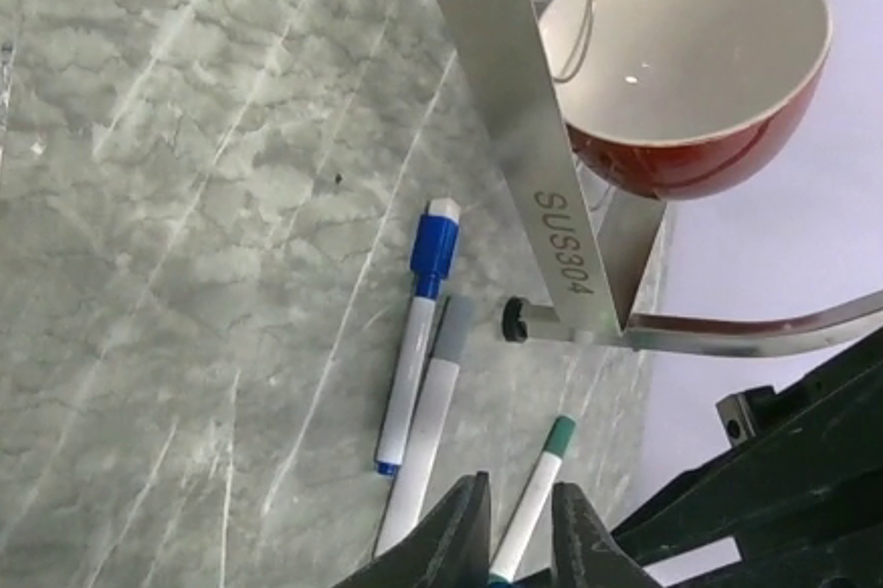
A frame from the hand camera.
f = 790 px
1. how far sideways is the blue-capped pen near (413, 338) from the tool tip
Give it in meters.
left 0.051
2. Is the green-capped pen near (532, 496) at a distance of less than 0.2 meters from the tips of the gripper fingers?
no
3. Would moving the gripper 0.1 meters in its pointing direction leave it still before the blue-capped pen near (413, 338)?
yes
